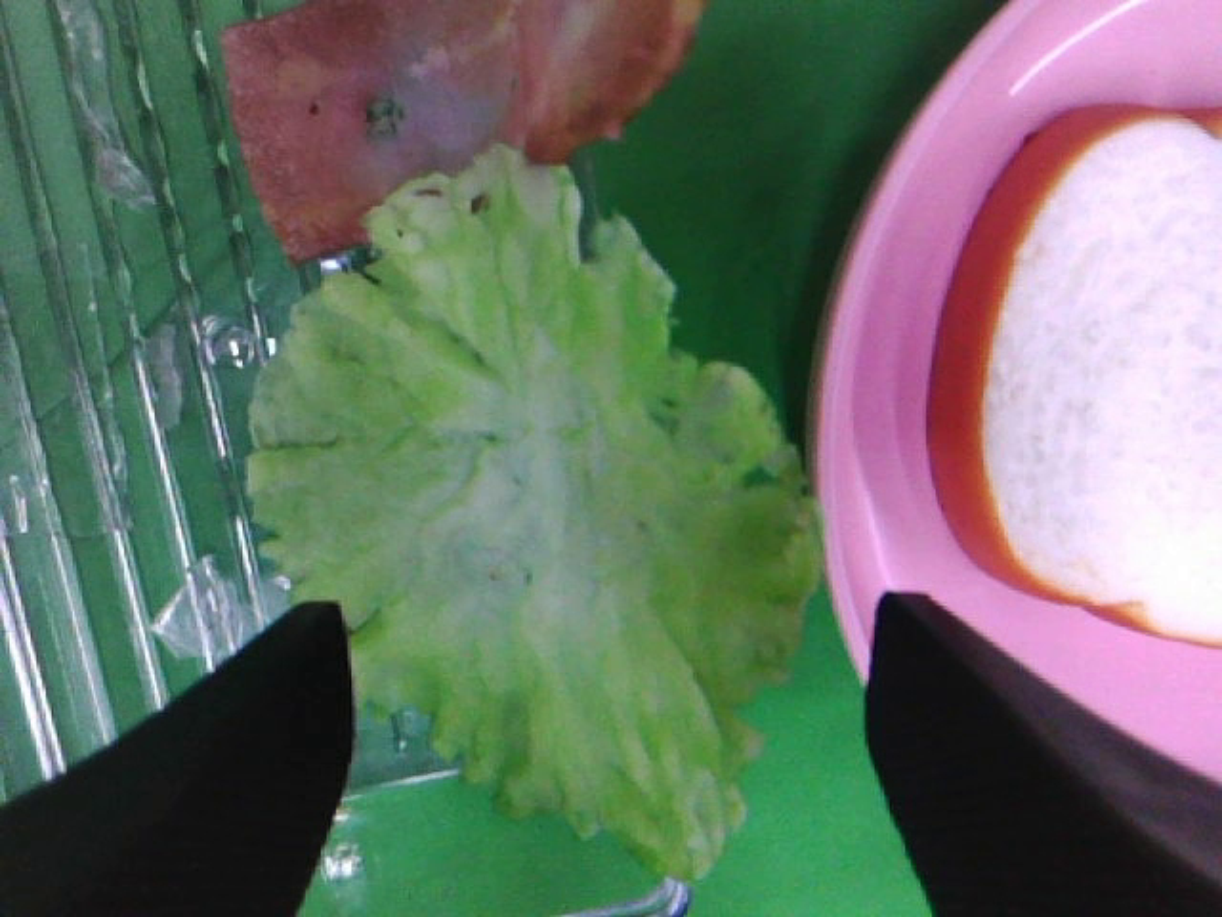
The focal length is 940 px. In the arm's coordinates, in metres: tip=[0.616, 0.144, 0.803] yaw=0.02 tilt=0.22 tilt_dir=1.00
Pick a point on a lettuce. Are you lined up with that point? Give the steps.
Lettuce: at (518, 575)
Going straight down, the gripper lands at: (582, 589)
Error right in the image ≈ -0.009 m
Error up in the image ≈ -0.005 m
Image right, in the arm's axes = (cos(yaw), sin(yaw)) = (cos(0.02), sin(0.02)) = (1.000, 0.020)
Image up, in the arm's axes = (-sin(yaw), cos(yaw)) = (-0.020, 1.000)
Move = error right × image right + error up × image up = -0.009 × (1.000, 0.020) + (-0.005) × (-0.020, 1.000) = (-0.009, -0.005) m
Goal = tip + move = (0.616, 0.144) + (-0.009, -0.005) = (0.607, 0.139) m
Distance to move = √((-0.009)² + (-0.005)²) = 0.010 m
Lined up (within 0.02 m)? 0.010 < 0.02, so yes
